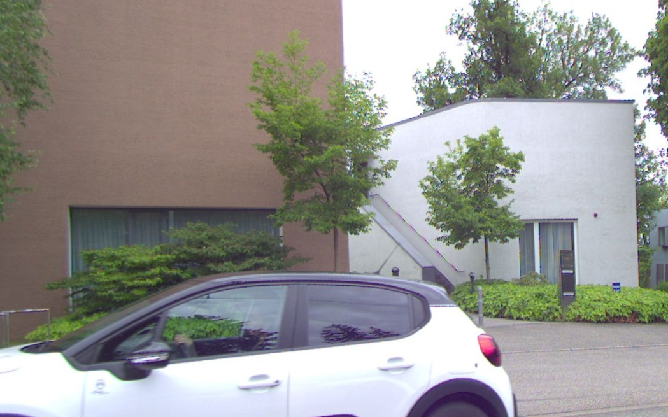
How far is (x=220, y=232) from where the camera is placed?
14065 mm

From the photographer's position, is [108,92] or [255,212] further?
[255,212]

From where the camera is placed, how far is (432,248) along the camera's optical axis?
2405cm

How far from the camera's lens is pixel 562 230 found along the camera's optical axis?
2259 cm

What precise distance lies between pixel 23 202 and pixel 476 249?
14.0 metres

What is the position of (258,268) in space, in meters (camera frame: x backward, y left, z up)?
(-13.17, 1.52, -1.21)

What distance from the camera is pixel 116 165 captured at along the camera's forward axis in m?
15.2

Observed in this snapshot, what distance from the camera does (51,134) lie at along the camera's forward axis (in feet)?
49.2

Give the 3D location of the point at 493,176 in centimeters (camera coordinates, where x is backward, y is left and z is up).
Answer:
(-1991, -518, 100)

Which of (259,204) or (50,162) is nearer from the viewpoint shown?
(50,162)

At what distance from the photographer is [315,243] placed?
641 inches

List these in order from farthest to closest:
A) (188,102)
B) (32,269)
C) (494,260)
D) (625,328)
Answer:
1. (494,260)
2. (188,102)
3. (32,269)
4. (625,328)

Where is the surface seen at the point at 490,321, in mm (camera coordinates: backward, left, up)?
(-4109, -1055, -737)

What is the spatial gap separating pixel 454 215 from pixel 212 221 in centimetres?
677

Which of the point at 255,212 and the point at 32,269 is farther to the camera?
the point at 255,212

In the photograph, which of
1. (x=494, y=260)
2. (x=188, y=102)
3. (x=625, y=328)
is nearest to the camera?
(x=625, y=328)

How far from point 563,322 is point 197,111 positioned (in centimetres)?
1002

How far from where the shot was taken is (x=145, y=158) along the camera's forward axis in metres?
15.4

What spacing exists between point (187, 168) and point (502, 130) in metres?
11.8

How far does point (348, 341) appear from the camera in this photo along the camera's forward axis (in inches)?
170

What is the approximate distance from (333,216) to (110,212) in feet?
17.9

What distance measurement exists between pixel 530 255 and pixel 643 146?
25.3 meters

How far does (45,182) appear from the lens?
14.9m
